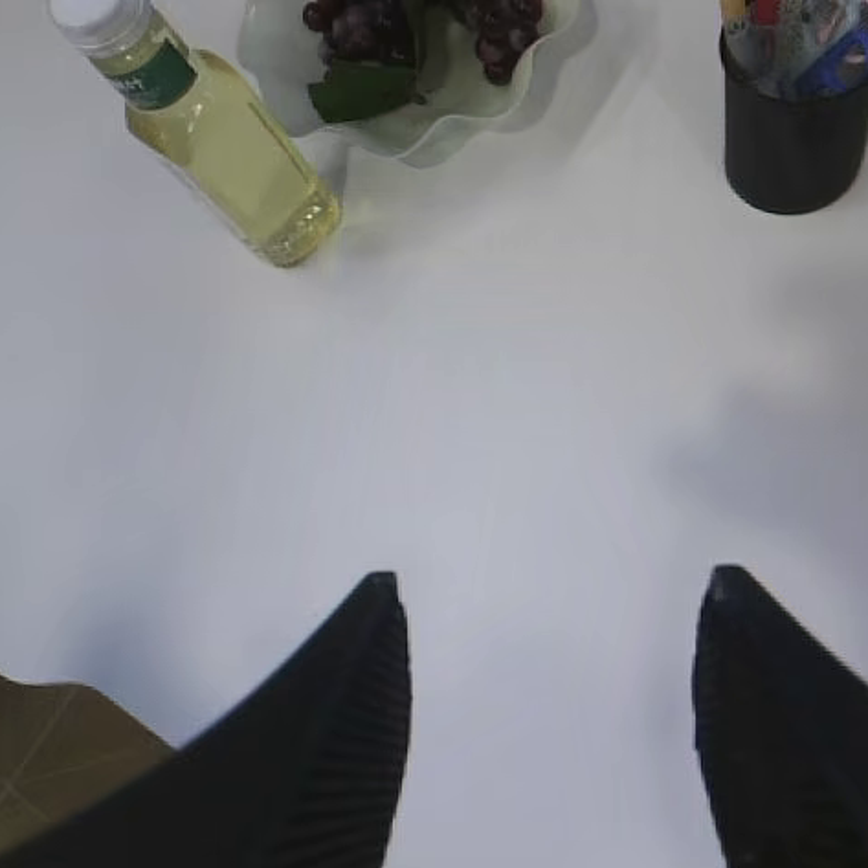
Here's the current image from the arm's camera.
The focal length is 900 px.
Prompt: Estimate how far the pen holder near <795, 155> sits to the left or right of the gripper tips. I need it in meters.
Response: 0.136 meters right.

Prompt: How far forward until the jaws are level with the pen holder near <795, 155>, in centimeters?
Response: 37.7 centimeters.

